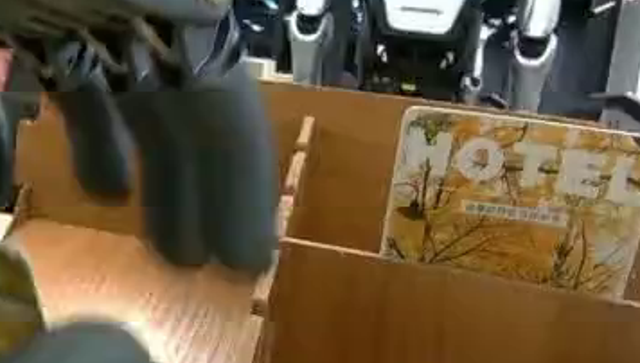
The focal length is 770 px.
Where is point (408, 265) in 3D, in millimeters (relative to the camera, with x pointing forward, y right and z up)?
(193, 20, -20)

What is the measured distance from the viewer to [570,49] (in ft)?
22.612

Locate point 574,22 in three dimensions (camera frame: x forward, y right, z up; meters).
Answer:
(6.895, 2.057, 1.332)

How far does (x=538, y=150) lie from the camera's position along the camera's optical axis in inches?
7.26

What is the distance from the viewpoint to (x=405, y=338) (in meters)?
0.197

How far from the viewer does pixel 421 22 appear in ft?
6.610

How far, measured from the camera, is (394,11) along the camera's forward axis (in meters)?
2.017

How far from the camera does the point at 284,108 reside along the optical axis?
26.4 cm

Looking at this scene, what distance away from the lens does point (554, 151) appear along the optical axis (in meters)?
0.184

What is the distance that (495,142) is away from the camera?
0.185m

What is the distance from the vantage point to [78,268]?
247mm

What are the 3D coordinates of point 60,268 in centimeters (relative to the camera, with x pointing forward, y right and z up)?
(24.4, -8.5, -2.9)
